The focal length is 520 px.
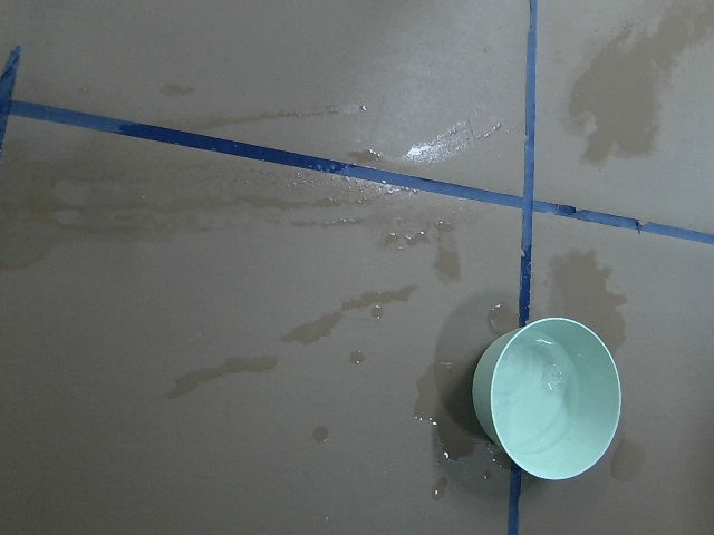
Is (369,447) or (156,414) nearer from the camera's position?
(156,414)

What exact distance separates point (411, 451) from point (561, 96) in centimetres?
34.0

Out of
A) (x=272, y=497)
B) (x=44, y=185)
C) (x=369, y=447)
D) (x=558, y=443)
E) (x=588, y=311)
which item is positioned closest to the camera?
(x=44, y=185)

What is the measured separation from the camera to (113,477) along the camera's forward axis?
1.068 ft

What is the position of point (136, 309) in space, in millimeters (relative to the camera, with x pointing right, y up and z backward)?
(-144, -25, -339)

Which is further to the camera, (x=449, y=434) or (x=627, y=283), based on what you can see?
(x=627, y=283)

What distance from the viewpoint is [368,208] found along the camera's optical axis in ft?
1.313

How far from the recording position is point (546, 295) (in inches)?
17.63

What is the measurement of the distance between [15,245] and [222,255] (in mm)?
125

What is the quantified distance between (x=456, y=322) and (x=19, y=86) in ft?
1.136

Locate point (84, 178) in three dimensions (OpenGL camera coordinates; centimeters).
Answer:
(-17.7, 6.0, -33.6)

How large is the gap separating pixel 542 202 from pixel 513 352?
136 mm

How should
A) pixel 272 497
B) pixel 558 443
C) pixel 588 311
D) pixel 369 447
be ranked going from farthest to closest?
pixel 588 311 → pixel 558 443 → pixel 369 447 → pixel 272 497

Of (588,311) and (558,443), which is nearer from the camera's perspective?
(558,443)

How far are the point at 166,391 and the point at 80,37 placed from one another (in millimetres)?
242

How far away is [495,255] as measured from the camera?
17.12 inches

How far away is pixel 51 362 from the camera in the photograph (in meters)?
0.320

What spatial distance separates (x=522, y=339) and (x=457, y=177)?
0.142m

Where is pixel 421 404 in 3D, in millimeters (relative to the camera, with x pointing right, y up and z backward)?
(49, -103, -400)

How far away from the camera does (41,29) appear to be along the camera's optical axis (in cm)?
33.5

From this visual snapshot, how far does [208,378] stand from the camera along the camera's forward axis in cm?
35.0

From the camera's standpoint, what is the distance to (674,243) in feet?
1.651

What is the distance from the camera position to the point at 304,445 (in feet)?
1.205
